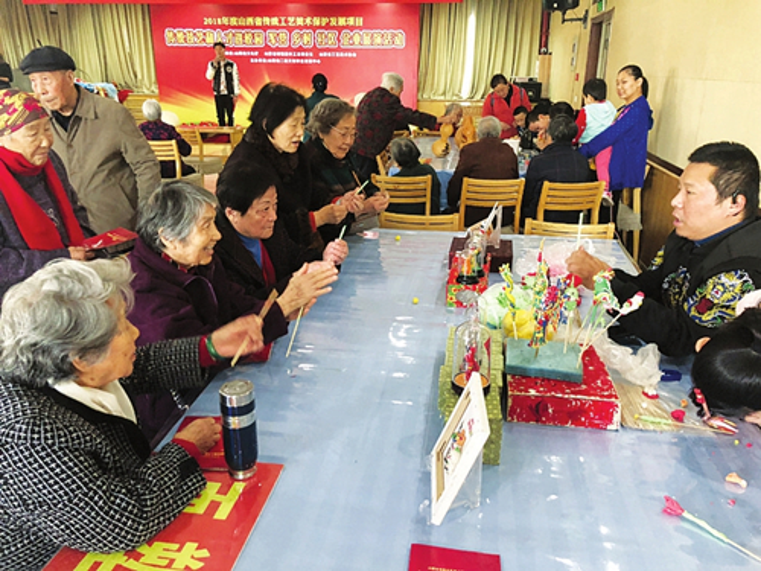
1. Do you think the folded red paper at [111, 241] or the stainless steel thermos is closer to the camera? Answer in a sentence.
Between the folded red paper at [111, 241] and the stainless steel thermos, the one more in the foreground is the stainless steel thermos.
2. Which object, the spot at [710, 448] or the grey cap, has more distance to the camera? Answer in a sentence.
Between the spot at [710, 448] and the grey cap, the object deeper in the scene is the grey cap.
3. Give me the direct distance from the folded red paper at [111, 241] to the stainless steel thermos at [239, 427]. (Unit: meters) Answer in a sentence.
The straight-line distance between the folded red paper at [111, 241] and the stainless steel thermos at [239, 427] is 1.26 meters.
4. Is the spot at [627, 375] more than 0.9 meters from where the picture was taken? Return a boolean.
true
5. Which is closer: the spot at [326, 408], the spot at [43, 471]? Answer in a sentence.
Between the spot at [326, 408] and the spot at [43, 471], the one closer to the camera is the spot at [43, 471].
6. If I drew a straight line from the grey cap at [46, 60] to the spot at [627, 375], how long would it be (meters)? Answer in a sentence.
A straight line from the grey cap at [46, 60] to the spot at [627, 375] would be 2.39 meters long.
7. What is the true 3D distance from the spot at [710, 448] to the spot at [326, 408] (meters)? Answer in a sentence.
Measured point to point, the spot at [710, 448] and the spot at [326, 408] are 0.94 meters apart.
